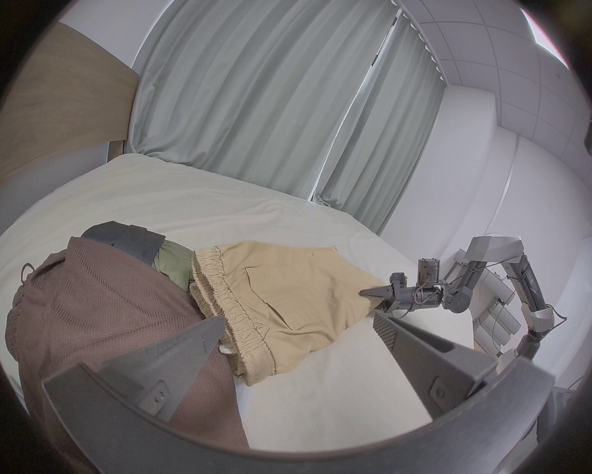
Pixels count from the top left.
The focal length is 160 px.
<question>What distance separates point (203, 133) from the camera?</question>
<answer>77.7 centimetres.</answer>
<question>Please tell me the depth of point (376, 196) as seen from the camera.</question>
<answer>174.3 centimetres.</answer>
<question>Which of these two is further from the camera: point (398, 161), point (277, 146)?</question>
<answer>Point (398, 161).</answer>
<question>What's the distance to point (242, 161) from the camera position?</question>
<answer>101.5 centimetres.</answer>
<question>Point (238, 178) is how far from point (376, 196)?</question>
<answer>151.8 centimetres.</answer>
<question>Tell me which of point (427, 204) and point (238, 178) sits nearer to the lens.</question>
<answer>Point (238, 178).</answer>
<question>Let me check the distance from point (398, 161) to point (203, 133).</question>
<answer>196.3 centimetres.</answer>
